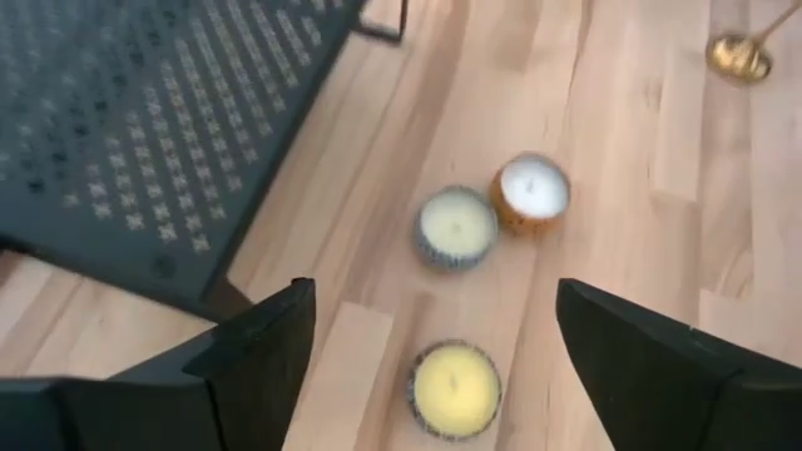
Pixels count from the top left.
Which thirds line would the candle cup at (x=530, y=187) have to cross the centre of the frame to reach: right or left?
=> left
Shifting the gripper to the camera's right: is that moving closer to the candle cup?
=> yes
